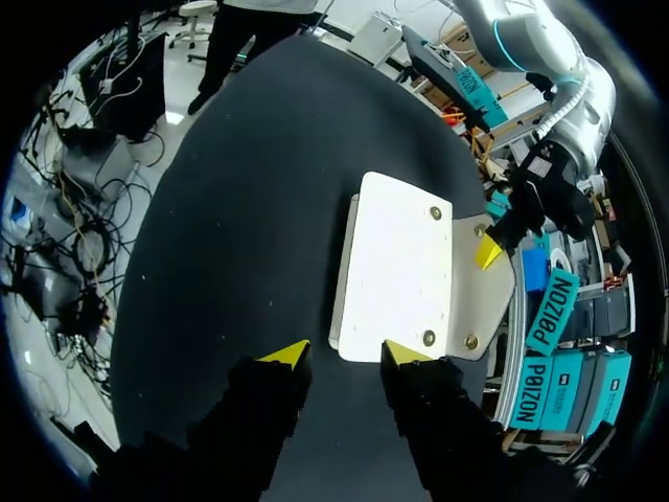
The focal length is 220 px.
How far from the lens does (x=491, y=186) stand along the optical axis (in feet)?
6.868

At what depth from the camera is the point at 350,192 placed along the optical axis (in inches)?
11.54

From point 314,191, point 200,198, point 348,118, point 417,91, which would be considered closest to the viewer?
point 200,198

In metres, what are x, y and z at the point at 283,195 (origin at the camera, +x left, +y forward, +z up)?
(0.070, 0.242, 0.075)

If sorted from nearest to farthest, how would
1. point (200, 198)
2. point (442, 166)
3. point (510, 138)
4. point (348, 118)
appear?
point (200, 198)
point (348, 118)
point (442, 166)
point (510, 138)

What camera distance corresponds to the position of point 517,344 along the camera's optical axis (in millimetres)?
671

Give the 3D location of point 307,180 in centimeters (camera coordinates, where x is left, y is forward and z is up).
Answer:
(4.6, 26.2, 9.9)

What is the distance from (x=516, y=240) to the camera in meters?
0.209

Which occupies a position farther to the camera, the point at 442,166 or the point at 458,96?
the point at 458,96

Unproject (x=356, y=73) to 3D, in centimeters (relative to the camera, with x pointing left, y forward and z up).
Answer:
(-2.9, 38.0, 43.4)

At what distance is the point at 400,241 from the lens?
0.233m

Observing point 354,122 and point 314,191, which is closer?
point 314,191

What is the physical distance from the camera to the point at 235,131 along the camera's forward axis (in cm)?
22.1

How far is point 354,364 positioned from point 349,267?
127 millimetres

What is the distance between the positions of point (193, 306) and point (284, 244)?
11.7 centimetres

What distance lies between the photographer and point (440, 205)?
26.3cm

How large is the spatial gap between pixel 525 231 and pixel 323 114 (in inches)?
13.36

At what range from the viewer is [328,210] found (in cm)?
27.0

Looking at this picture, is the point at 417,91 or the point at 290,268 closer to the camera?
the point at 290,268

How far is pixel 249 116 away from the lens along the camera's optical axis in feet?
0.767

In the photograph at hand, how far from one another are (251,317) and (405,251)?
17.4 cm

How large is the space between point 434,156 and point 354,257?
0.392 metres

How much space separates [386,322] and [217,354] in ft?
0.559
